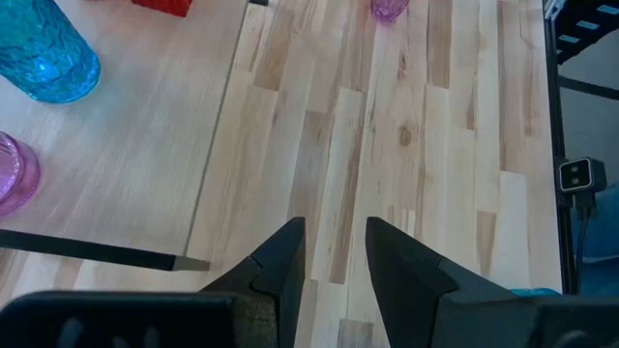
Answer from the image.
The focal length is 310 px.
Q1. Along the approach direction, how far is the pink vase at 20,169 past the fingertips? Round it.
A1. 12 centimetres.

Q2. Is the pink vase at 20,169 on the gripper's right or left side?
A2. Left.

